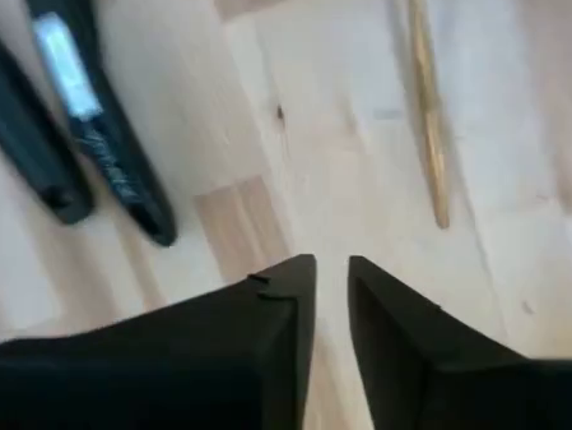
which one closer to camera, the white label or the thin golden stick?
The white label, by the look of it.
Not the length, the width: how wide is the white label (m)?
0.013 meters or so.
how far is the white label at [57, 46] from the thin golden stick at [421, 33] in real life
[m]
~0.156 meters
